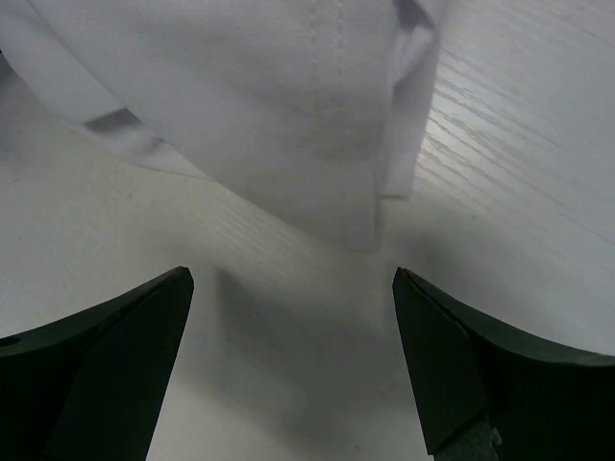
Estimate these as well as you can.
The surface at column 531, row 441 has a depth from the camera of 2.5 in.
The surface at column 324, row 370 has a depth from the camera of 6.9 in.
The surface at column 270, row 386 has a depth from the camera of 7.1 in.
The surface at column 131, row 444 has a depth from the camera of 3.9 in.
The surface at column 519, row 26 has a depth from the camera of 5.3 in.
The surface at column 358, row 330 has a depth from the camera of 6.6 in.
